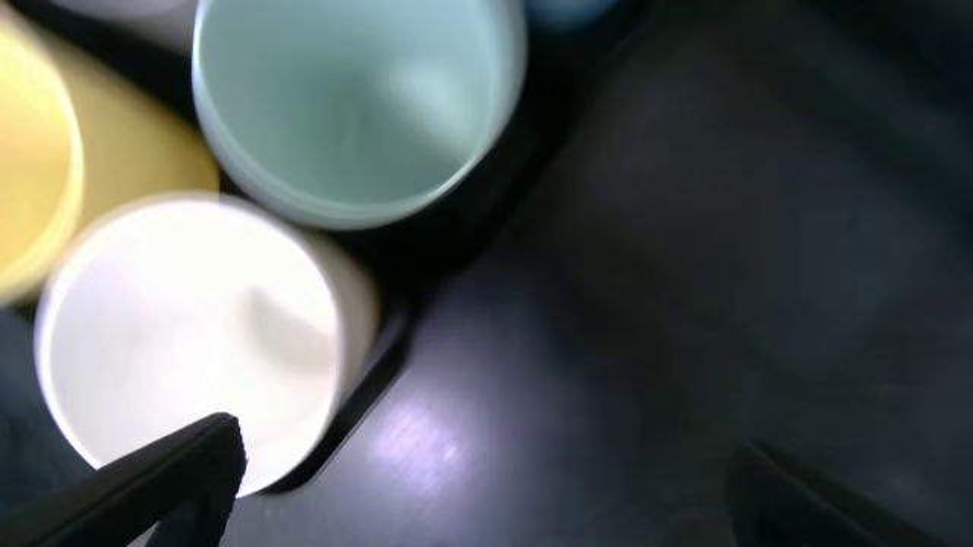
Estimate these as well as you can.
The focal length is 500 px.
Query: How far to the side of the end effector does the white cup near x=146, y=359 lie? Use metres. Answer in JSON. Use signs: + is right.
Result: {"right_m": -0.091}
Query: Would the white cup near x=146, y=359 remain out ahead of the end effector after it moves 0.02m forward? Answer in JSON.
Result: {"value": true}
